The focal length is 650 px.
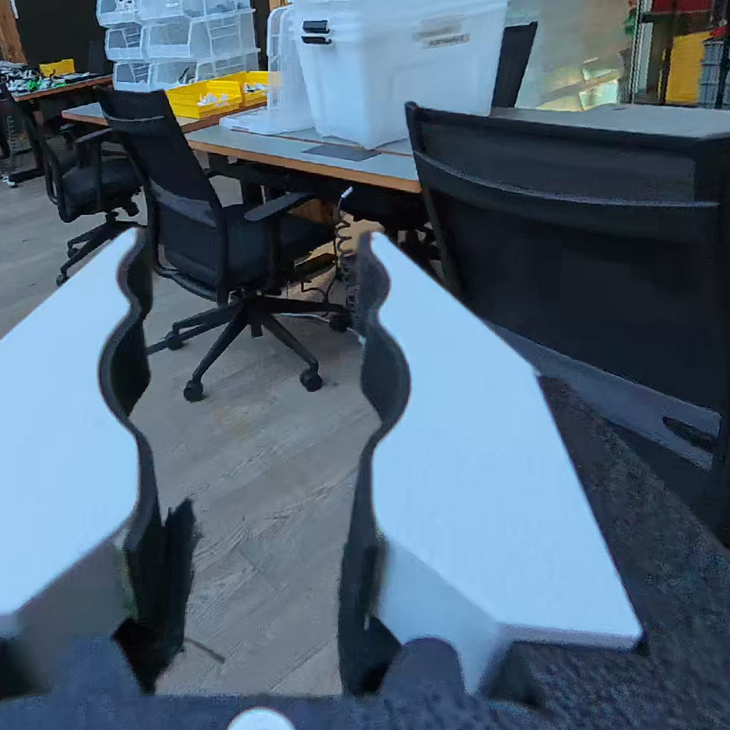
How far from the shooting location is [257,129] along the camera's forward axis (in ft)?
7.283

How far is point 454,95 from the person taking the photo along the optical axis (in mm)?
1922

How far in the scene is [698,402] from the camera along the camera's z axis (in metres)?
0.915

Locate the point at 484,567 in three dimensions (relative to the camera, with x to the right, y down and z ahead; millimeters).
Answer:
(11, 20, 73)

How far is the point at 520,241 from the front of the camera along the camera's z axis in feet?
3.063

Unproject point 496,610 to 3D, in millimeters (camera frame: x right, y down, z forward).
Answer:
(12, 23, 69)

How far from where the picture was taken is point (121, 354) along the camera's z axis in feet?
0.309

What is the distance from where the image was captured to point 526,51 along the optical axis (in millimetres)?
2270

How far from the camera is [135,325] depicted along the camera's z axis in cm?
9.8

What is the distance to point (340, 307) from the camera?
2394 mm

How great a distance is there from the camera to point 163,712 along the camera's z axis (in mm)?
53
